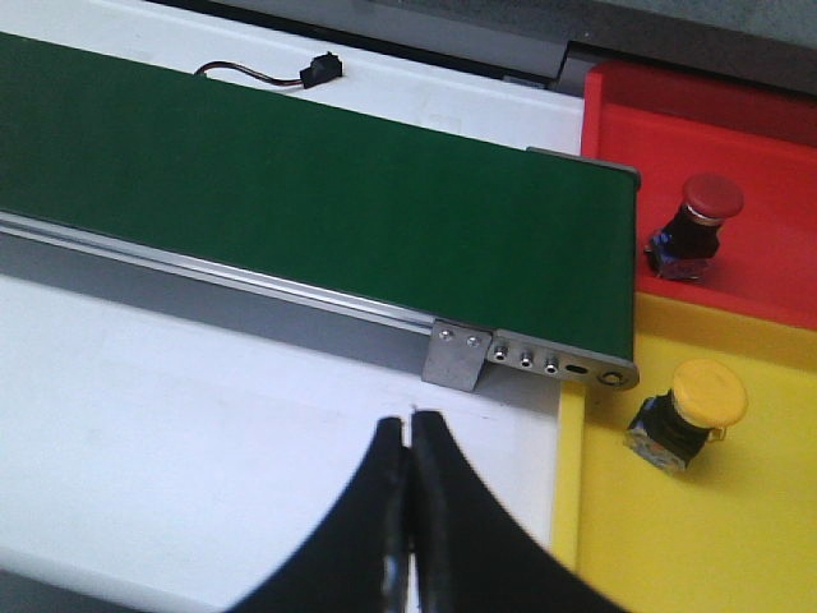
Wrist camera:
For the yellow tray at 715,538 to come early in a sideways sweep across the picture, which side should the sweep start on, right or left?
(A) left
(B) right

(B)

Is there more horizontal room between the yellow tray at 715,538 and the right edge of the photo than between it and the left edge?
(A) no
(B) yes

(A)

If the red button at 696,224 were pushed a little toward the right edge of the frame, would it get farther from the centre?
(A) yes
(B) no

(A)

